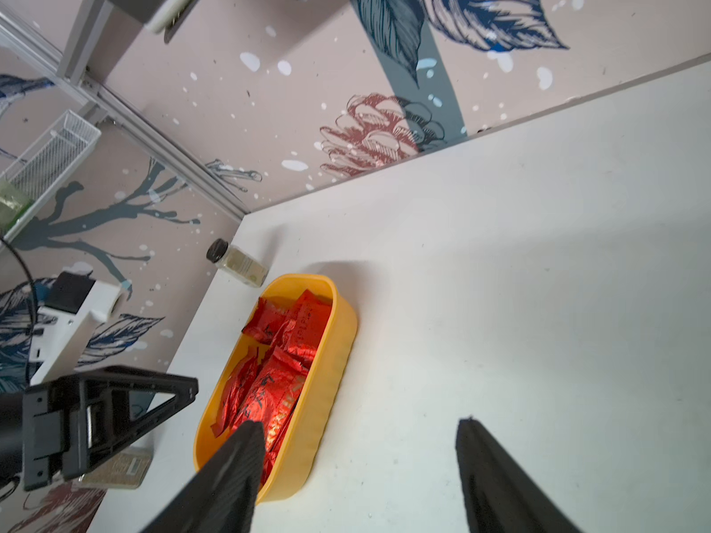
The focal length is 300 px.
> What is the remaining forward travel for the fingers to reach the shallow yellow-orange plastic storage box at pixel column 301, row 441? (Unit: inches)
That'd be 5.5 in.
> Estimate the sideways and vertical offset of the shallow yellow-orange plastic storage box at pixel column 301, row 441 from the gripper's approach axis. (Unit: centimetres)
Shift 6.0 cm left and 20.8 cm down.
